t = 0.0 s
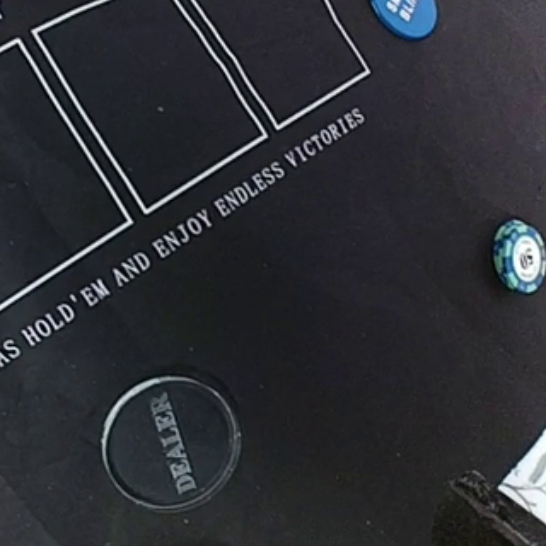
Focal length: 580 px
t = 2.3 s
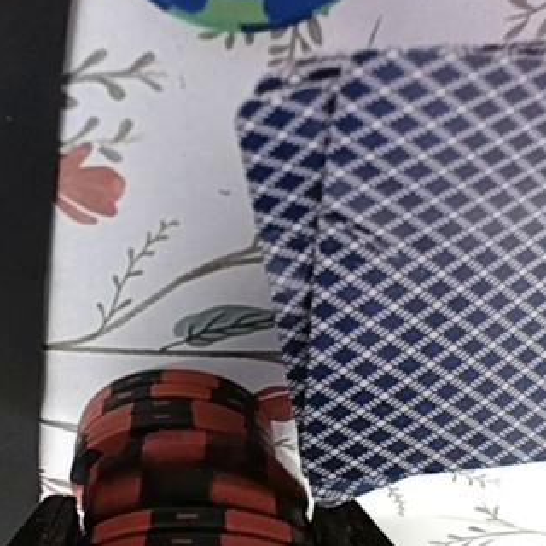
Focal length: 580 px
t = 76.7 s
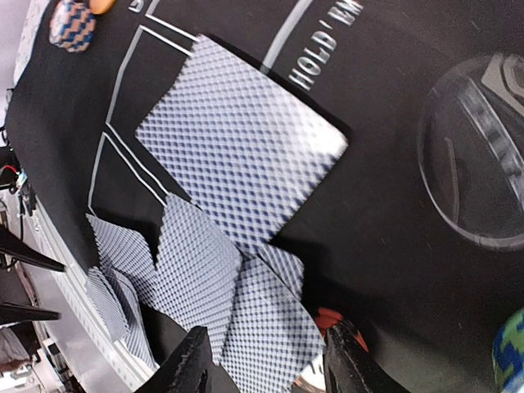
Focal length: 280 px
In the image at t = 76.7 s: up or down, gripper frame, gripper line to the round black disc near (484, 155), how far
Up: 0.069 metres
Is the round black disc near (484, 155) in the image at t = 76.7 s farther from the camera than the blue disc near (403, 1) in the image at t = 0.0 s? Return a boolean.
False
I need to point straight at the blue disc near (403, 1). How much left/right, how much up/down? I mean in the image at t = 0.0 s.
Right: 0.125 metres and up: 0.073 metres
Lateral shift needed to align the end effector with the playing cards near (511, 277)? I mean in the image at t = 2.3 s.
Right: 0.039 metres
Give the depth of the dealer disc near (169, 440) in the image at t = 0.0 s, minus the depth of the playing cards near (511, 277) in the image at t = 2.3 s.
0.171 metres
